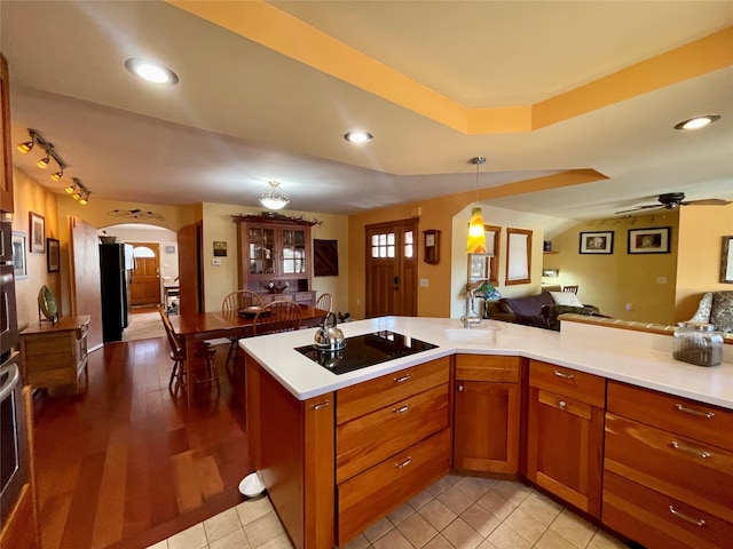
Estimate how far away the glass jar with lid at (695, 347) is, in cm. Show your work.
Endpoints: (673, 344), (723, 344)
Physical size ≈ 25.2 cm
Size in pixels = 723 − 673 = 50 px
Focal length ≈ 300 px
Distance = focal length × physical size ÷ size in pixels = 300 × 25.2 ÷ 50 = 151.2 cm
